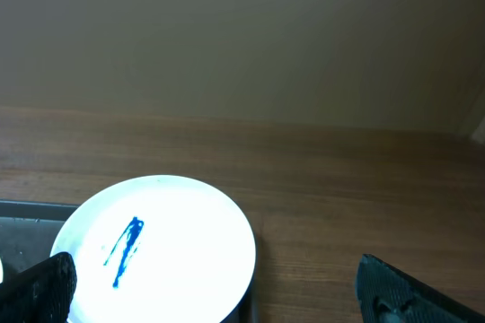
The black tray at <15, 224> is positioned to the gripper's left.
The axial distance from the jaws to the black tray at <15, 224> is 18.7 centimeters.
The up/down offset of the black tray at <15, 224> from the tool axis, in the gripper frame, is 12.6 centimeters down.
